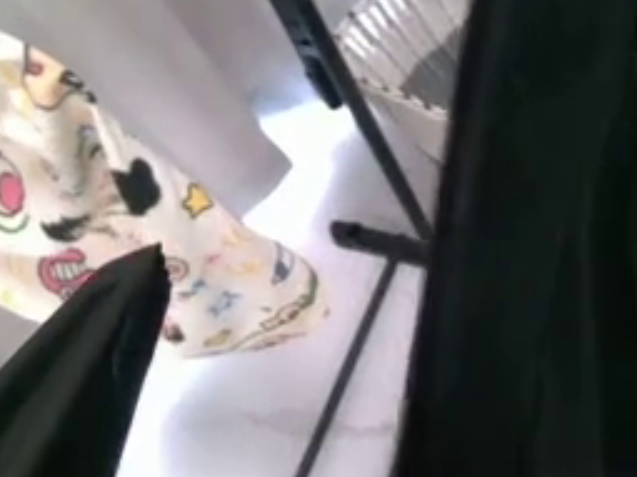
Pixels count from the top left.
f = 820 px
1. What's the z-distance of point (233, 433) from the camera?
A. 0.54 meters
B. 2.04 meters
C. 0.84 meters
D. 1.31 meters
D.
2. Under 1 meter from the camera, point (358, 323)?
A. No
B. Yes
A.
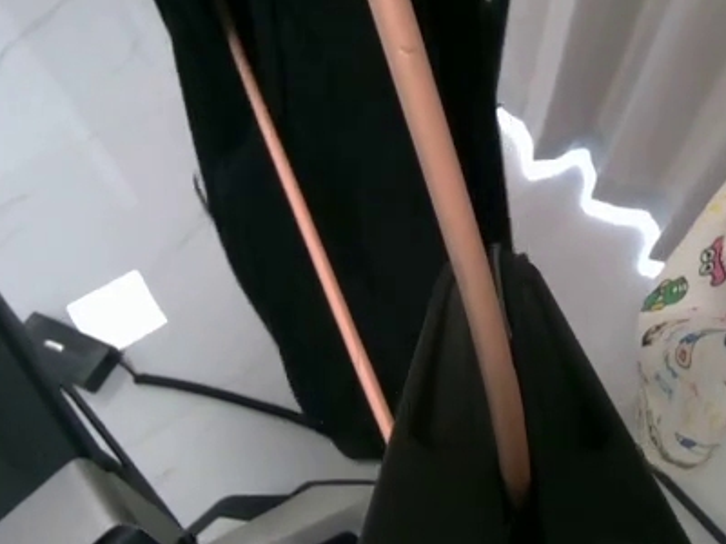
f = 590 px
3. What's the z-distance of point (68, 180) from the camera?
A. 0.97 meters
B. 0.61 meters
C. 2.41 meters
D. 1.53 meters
D.
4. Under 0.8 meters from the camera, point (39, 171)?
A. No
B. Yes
A.
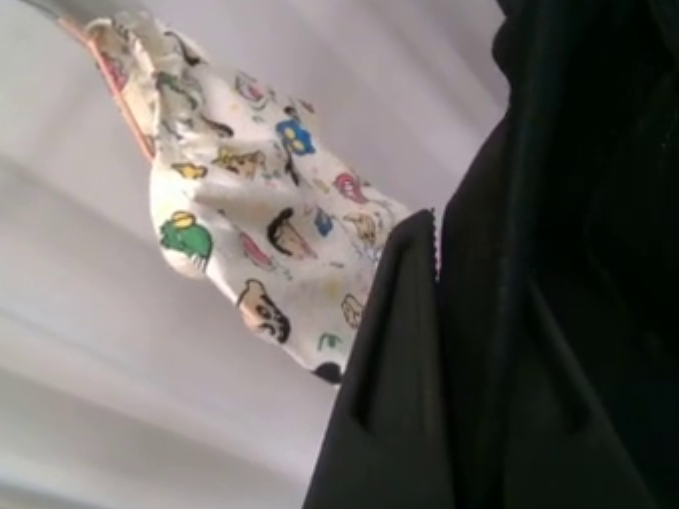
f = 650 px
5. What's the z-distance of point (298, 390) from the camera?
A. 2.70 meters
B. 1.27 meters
B.
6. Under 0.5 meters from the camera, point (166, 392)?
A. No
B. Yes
A.
